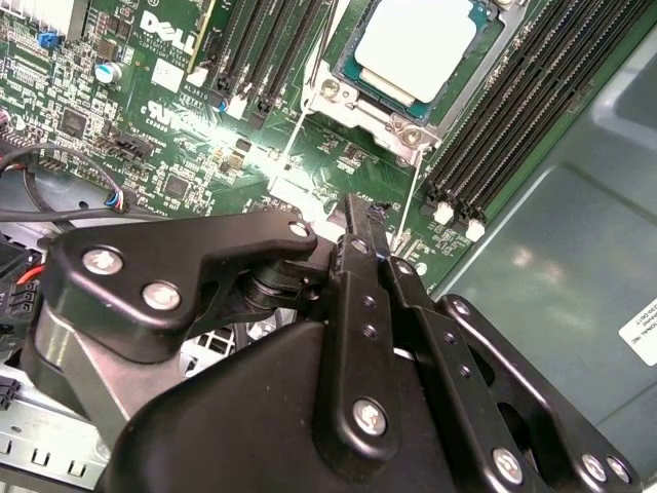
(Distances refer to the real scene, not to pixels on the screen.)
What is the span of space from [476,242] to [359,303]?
164 millimetres

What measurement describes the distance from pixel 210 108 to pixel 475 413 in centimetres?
18.2

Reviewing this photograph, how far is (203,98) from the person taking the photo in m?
0.200

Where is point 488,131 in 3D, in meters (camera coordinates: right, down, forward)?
(0.080, -0.056, 0.201)

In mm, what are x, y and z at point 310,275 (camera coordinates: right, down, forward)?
(-5, 9, 113)

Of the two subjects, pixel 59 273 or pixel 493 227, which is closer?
pixel 59 273

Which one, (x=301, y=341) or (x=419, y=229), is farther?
(x=419, y=229)

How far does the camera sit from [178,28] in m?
0.185

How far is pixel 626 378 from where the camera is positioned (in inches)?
4.96

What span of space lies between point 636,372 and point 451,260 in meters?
0.123

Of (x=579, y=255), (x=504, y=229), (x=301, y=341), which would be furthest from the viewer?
(x=504, y=229)

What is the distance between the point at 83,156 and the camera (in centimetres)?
21.0

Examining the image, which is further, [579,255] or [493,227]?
[493,227]

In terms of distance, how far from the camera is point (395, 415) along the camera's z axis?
66mm

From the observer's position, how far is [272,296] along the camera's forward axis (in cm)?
10.8

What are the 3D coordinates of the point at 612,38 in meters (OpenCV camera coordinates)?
(0.129, -0.093, 0.181)

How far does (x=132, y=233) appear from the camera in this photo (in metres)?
0.078

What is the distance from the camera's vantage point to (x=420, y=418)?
0.251 feet

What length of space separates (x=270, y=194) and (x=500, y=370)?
0.154m

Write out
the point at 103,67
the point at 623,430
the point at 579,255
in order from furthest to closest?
the point at 103,67, the point at 579,255, the point at 623,430

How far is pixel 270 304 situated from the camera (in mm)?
109

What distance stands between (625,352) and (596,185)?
0.076 metres

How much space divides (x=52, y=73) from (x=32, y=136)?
3.7 centimetres
